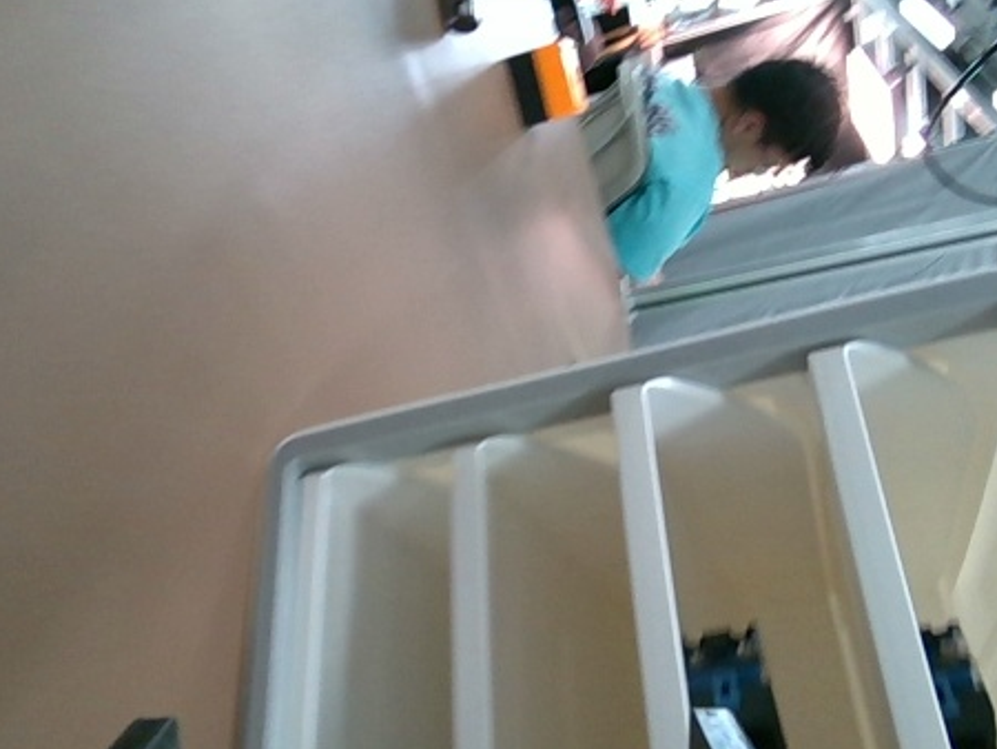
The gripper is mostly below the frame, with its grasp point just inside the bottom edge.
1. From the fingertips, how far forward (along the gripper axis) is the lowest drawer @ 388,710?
About 19.3 centimetres.
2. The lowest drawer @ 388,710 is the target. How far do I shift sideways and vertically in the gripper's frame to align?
Left by 3.5 centimetres / down by 8.3 centimetres.
